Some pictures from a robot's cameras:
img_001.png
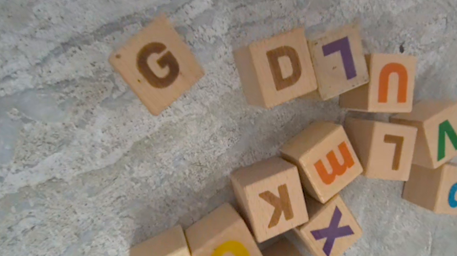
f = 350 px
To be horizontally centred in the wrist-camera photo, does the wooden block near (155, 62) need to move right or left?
Right
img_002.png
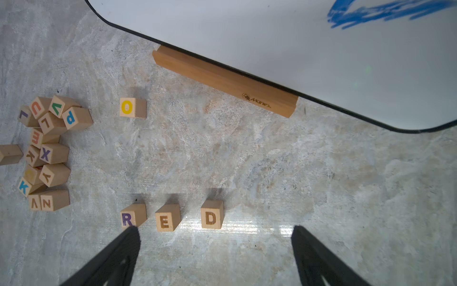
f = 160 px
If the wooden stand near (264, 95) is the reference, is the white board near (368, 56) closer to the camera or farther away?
Closer
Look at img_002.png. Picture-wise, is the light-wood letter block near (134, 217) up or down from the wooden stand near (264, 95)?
Down
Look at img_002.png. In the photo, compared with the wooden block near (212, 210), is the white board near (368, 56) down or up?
Up
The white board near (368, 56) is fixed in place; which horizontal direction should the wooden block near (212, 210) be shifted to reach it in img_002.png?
Right
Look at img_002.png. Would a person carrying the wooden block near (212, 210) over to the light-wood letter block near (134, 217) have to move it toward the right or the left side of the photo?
Left
